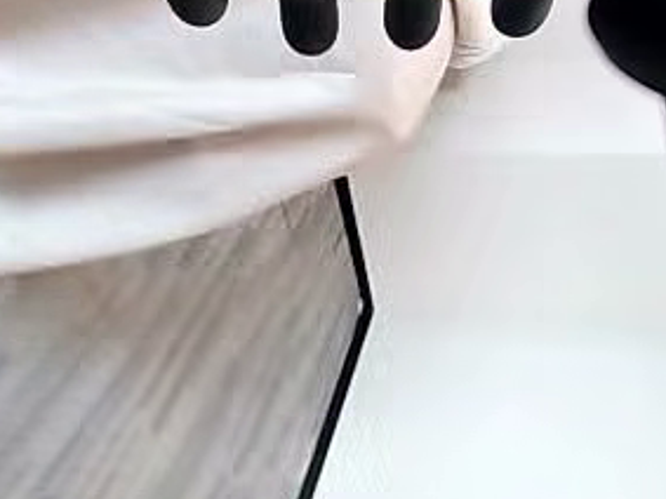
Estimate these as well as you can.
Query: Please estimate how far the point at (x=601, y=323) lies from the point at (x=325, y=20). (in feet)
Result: around 4.1 feet
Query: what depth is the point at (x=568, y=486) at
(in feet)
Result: around 3.7 feet
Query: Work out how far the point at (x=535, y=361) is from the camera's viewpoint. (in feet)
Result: around 4.3 feet
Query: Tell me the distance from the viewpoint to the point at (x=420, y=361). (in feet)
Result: around 4.5 feet
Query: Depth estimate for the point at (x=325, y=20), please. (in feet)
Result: around 0.6 feet
